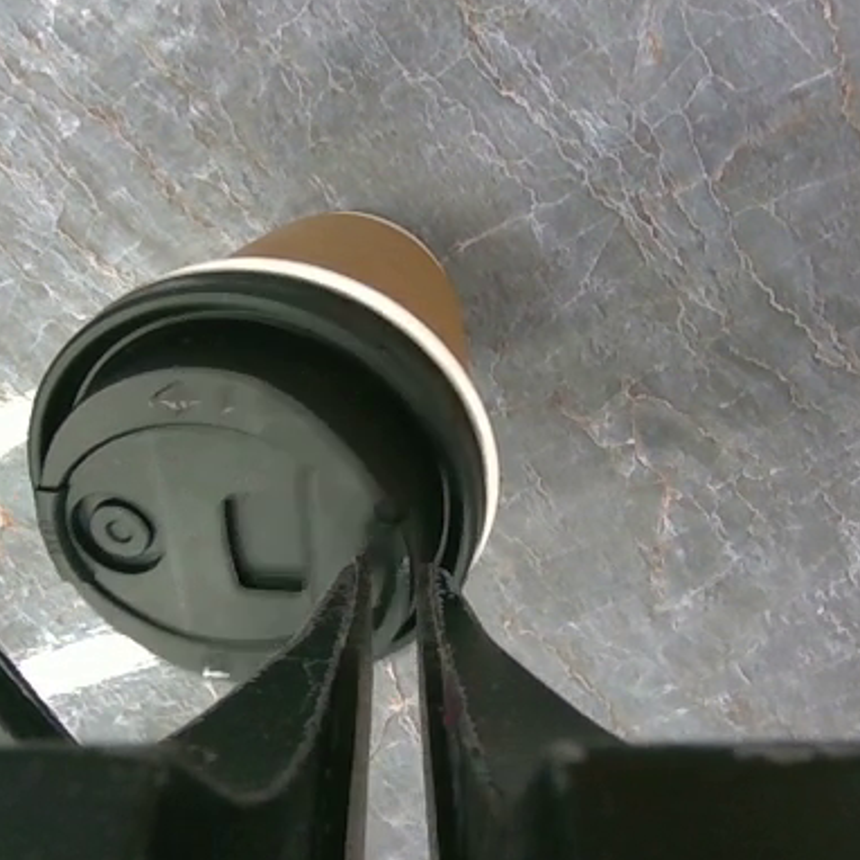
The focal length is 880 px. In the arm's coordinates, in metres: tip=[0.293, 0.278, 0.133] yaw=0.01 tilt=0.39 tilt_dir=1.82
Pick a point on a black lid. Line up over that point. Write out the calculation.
Black lid: pixel (221, 453)
Where the gripper would land: (397, 570)
Gap right in the image ≈ -0.030 m
Gap up in the image ≈ 0.021 m
Image right, in the arm's axes = (cos(yaw), sin(yaw)) = (cos(0.01), sin(0.01)) = (1.000, 0.010)
Image up, in the arm's axes = (-sin(yaw), cos(yaw)) = (-0.010, 1.000)
Move = gap right × image right + gap up × image up = -0.030 × (1.000, 0.010) + 0.021 × (-0.010, 1.000) = (-0.030, 0.021) m
New position = tip + move = (0.293, 0.278) + (-0.030, 0.021) = (0.263, 0.299) m
Distance to move = √((-0.030)² + 0.021²) = 0.037 m
Lined up before moving (within 0.02 m)? 0.037 ≥ 0.02, so no
